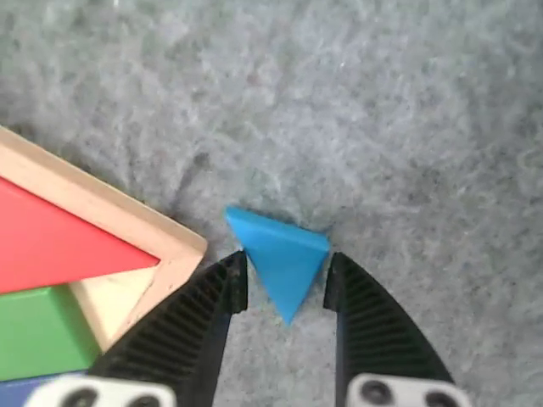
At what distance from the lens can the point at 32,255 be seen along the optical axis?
121 mm

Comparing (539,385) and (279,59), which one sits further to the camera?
(539,385)

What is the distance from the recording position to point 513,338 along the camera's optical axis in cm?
15.3

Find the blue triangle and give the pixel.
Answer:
(280, 255)

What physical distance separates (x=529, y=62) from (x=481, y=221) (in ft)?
0.171

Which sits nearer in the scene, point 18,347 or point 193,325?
point 193,325

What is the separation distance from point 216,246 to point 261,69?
0.199 ft

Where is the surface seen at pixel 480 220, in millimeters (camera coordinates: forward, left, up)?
(133, -73, -7)

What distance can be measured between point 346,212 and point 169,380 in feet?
0.253

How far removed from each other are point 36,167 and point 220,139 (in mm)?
53

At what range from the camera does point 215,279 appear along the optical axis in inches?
4.37

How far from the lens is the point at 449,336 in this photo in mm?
152

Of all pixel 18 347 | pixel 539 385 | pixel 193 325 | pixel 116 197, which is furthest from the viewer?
pixel 539 385

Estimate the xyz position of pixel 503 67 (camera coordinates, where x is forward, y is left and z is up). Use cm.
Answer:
(11.4, -6.9, 3.9)

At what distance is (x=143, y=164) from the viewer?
0.122 metres

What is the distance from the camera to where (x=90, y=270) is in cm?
12.4

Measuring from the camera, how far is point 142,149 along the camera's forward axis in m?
0.121

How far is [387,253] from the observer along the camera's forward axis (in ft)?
0.450
